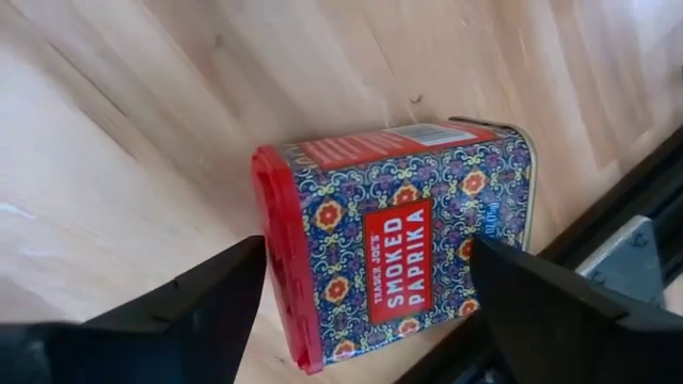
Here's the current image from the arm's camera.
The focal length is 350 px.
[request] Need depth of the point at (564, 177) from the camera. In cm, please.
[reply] 17 cm
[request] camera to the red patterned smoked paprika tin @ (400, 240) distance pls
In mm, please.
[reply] 96 mm
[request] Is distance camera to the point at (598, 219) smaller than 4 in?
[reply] no
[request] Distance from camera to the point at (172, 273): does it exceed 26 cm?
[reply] no
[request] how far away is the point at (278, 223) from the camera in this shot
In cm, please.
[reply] 9 cm
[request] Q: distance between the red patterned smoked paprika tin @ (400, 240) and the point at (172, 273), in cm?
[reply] 8 cm
